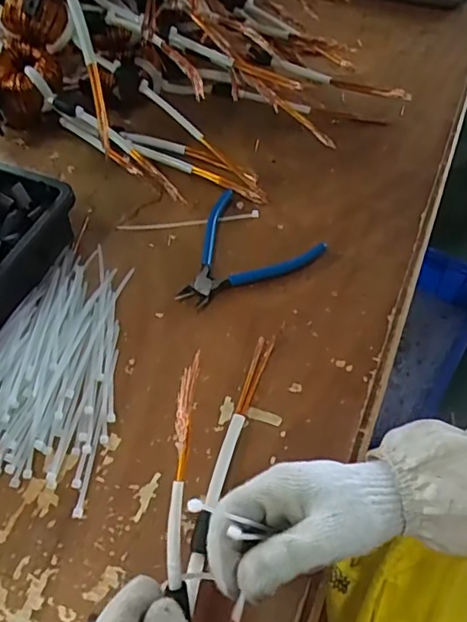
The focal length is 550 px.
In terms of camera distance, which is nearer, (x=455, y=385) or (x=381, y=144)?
(x=381, y=144)

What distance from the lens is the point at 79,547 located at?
0.408 m

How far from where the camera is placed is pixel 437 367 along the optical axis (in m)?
1.232

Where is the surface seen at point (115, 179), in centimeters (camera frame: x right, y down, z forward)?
(-13.1, -14.6, 61.9)

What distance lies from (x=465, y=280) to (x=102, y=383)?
1.058 m

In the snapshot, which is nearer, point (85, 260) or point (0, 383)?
point (0, 383)

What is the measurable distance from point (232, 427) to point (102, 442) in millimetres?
108

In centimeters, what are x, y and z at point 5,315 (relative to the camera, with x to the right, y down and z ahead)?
(-20.9, 0.4, 50.8)

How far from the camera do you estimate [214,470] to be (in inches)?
17.23

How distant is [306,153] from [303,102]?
7.4 cm

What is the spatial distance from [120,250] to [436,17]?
559 millimetres

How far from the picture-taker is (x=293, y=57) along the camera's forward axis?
0.678 m

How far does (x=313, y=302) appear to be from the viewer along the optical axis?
0.519 m

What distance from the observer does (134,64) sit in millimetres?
672

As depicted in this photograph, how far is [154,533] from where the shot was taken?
0.412m

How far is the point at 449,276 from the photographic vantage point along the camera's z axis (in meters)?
1.295

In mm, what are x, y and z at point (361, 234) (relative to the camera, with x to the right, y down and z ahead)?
(133, -79, 568)

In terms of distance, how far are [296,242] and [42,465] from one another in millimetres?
318

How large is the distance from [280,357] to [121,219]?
0.770 feet

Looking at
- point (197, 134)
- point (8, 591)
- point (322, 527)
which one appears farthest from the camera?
point (197, 134)

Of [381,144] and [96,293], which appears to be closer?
[96,293]

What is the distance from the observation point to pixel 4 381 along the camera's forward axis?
473mm

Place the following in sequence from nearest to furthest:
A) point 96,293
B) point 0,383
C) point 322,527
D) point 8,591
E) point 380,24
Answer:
1. point 322,527
2. point 8,591
3. point 0,383
4. point 96,293
5. point 380,24
